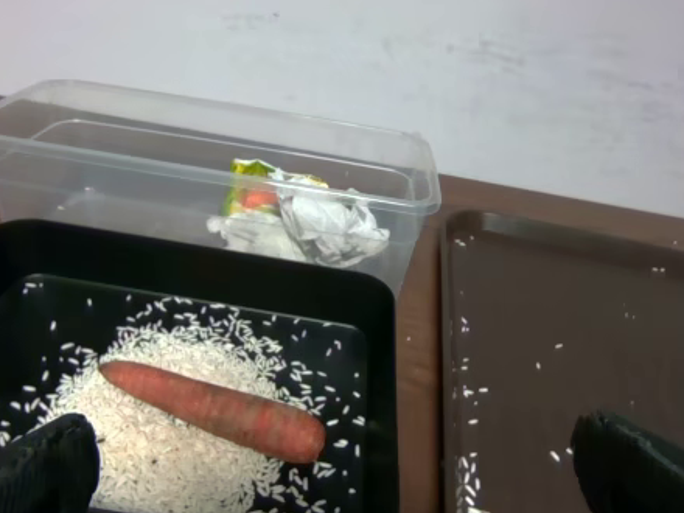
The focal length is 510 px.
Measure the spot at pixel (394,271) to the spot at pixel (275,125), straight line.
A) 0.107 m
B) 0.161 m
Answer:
B
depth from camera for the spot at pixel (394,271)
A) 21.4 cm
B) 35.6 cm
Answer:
B
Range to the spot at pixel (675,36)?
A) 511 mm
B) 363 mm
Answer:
A
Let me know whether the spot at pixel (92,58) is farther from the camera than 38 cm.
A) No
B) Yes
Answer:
B
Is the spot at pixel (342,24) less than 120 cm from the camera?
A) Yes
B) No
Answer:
A
